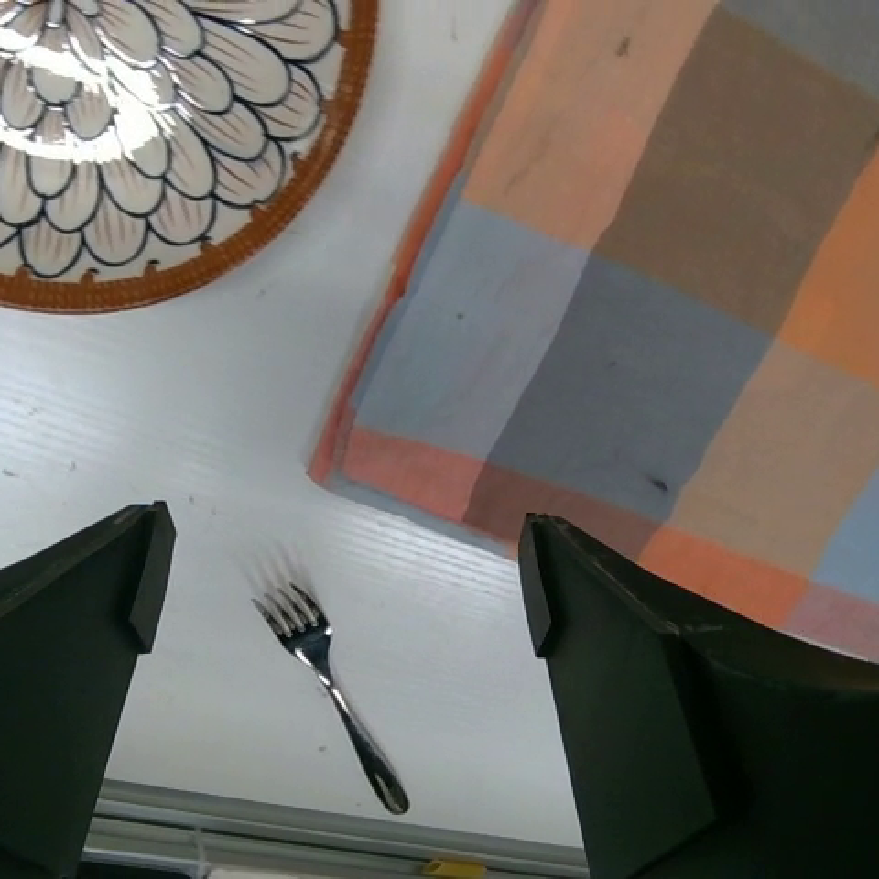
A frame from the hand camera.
Getting the plate near (33, 154) to the fork near (290, 612) means moving it which way on screen, right or left? right
Could you check if the plate near (33, 154) is to the left or right of the cloth near (665, 330) in this image? left
In the displayed image, does the fork near (290, 612) lie down or up relative to the cloth near (665, 330)? down
